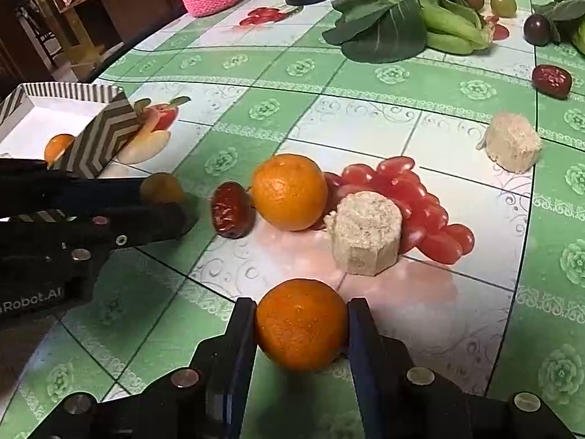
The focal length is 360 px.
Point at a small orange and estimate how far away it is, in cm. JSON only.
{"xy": [301, 323], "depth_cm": 10.3}
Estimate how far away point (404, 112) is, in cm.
19.8
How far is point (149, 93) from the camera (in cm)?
29.4
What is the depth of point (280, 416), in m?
0.116
